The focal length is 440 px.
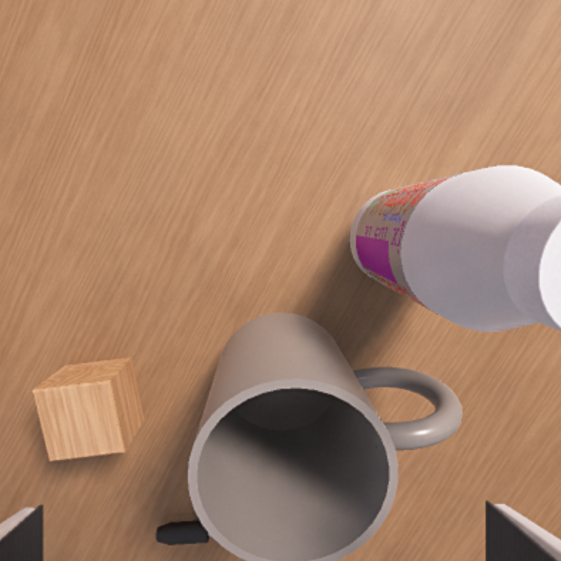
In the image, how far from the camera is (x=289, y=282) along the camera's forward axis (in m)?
0.23

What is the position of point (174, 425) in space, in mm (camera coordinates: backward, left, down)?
(-237, 59, 80)

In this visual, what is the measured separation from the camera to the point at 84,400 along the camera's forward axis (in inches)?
7.69

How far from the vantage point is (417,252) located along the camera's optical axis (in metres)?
0.13

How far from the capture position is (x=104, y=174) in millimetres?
217

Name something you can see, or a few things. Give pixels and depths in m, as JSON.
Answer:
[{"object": "mug", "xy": [302, 444], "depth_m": 0.217}, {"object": "cube", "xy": [88, 409], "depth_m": 0.196}, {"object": "bottle", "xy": [540, 258], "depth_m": 0.086}, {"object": "plug", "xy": [182, 533], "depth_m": 0.235}]

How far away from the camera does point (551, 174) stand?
226 millimetres

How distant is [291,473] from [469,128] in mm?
186

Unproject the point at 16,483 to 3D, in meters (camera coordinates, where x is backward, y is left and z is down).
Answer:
(-0.238, 0.150, 0.115)

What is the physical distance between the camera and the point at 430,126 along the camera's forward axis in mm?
221

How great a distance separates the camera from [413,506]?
24.9cm

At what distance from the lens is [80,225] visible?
8.67 inches
